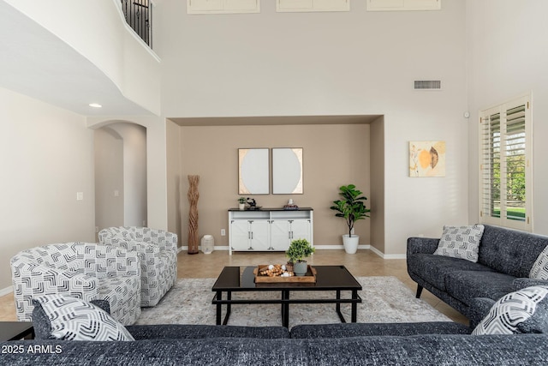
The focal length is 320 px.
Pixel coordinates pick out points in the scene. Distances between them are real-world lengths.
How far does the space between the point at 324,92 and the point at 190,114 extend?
2.37m

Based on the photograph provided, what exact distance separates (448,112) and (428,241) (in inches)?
112

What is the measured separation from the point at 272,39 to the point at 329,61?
41.8 inches

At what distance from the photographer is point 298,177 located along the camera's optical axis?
6316 mm

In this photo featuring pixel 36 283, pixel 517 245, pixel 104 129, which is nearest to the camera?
pixel 36 283

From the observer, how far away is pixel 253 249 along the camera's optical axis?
596 centimetres

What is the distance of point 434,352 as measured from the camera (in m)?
0.94

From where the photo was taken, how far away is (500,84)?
4547 millimetres

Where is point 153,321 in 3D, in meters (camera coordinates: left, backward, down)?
(1.12, -2.96, 1.28)

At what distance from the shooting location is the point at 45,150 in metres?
4.50

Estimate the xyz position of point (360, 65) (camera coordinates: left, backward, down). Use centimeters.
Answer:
(-149, -551, -203)

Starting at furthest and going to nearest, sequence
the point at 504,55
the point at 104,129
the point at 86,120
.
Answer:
the point at 104,129 > the point at 86,120 > the point at 504,55

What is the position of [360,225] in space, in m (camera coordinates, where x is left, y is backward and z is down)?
(-1.72, -6.37, 0.86)

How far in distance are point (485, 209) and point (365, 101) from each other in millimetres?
2577

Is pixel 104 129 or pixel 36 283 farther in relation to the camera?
pixel 104 129

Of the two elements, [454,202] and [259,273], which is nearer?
[259,273]

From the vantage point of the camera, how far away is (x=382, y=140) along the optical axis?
562 cm

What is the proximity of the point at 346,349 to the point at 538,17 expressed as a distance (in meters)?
4.78

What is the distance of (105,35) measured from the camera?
3.49 metres

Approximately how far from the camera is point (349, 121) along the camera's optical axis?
604cm

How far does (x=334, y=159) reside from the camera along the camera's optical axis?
6.31m

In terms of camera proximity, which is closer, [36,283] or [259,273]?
[36,283]

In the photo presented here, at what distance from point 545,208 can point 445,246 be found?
133 cm
